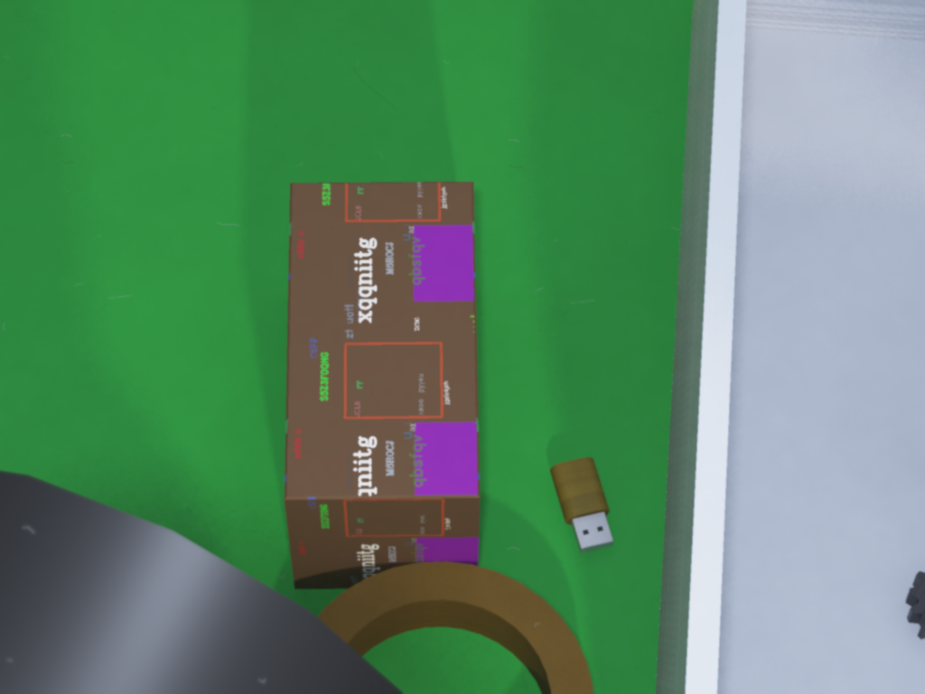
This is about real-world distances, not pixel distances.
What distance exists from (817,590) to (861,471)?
0.050m

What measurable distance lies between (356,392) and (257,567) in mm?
89

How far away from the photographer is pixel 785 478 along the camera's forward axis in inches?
38.68

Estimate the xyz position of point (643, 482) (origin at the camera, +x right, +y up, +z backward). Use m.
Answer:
(0.065, -0.049, -0.985)

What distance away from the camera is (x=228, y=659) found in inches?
15.99

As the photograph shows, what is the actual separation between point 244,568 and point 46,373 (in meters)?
0.108

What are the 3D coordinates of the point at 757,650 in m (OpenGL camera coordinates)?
(0.102, -0.105, -0.951)

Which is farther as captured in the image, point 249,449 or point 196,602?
point 249,449

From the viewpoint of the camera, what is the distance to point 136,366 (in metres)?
1.006

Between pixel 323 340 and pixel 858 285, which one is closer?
pixel 323 340

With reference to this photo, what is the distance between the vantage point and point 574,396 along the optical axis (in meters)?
1.001

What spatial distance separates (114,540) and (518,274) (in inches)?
24.61

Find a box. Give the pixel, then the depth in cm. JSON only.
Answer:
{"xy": [380, 379], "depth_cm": 91.9}

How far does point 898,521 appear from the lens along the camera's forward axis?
975 millimetres

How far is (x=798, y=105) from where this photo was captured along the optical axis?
3.476ft

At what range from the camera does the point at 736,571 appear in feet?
3.166

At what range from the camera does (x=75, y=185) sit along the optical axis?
104.3cm

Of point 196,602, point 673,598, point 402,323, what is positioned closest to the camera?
point 196,602
